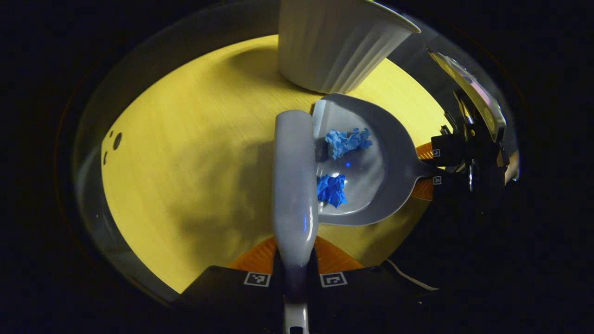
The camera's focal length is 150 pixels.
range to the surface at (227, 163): 8.4 in
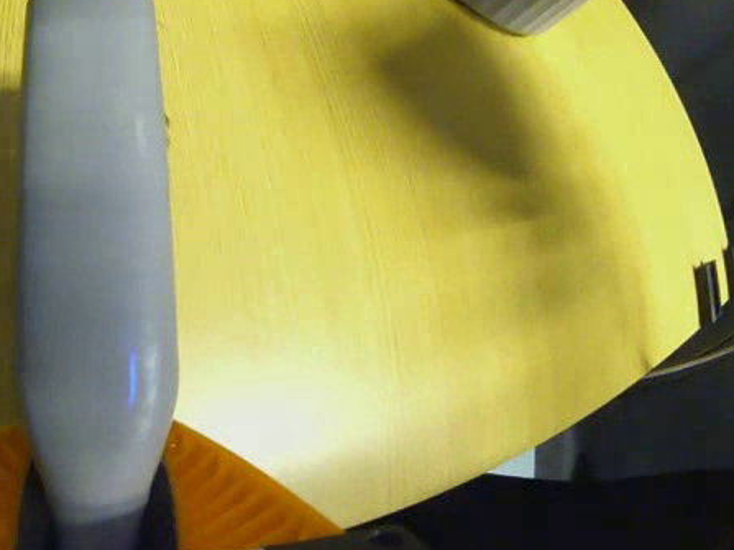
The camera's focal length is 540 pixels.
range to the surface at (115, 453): 3.5 in
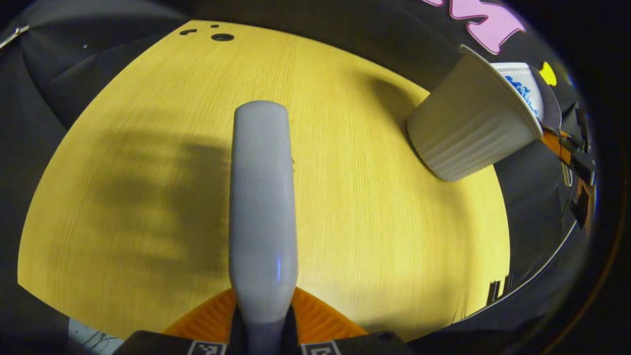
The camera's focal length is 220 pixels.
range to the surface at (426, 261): 9.1 in
